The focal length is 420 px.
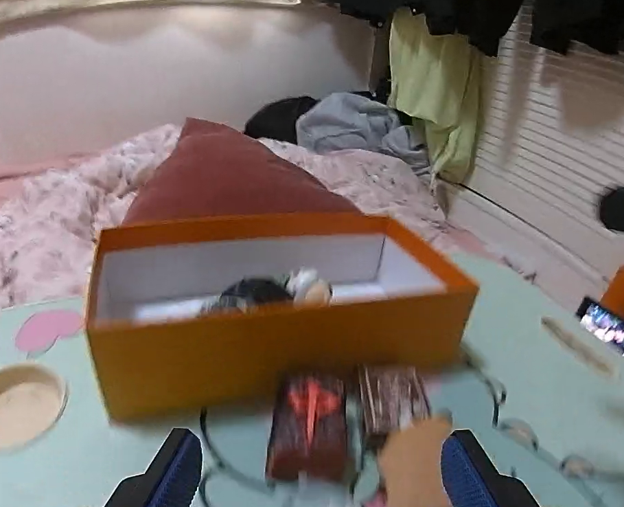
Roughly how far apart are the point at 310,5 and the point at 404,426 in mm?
1492

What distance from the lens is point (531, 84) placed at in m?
0.872

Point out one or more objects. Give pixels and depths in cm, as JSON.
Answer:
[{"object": "orange box", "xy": [280, 362], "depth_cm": 22.8}, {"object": "tan soft toy", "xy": [417, 472], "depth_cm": 16.7}]

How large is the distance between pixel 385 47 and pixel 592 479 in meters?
1.541

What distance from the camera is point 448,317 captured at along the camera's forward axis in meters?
0.264

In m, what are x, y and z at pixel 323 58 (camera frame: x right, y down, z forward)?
(0.040, -0.724, 1.439)

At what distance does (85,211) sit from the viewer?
0.789 metres

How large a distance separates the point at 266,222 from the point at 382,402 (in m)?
0.167

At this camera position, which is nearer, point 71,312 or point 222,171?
point 71,312

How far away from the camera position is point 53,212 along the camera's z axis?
74.1 centimetres

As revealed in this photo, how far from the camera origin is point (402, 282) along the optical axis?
1.164 ft

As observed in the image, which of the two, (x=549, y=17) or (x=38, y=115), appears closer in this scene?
(x=549, y=17)

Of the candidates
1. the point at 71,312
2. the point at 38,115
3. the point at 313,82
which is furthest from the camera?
the point at 313,82

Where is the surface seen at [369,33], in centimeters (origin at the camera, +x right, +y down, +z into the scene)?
(21.1, -85.0, 145.0)

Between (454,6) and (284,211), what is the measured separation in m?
0.709

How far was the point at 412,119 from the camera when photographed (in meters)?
1.303

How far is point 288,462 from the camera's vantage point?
0.589 feet

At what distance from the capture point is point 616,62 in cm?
64.4
